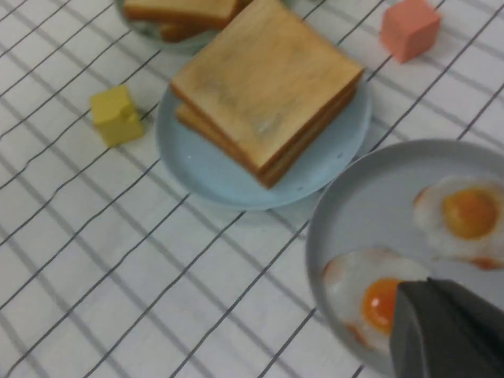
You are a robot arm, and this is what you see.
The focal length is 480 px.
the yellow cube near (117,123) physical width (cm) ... 3.8
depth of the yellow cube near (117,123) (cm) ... 42.8
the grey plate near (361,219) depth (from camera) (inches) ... 14.9
